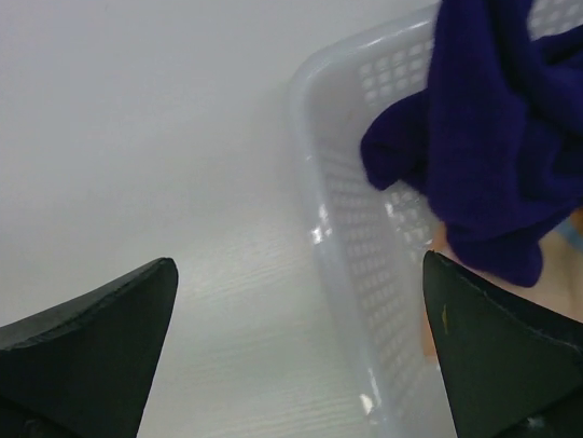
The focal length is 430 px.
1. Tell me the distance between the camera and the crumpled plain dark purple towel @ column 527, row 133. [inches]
8.8 in
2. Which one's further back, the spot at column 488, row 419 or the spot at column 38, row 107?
the spot at column 38, row 107
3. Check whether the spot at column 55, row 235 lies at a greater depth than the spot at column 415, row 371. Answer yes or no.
yes
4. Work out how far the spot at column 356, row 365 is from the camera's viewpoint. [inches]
8.9 in
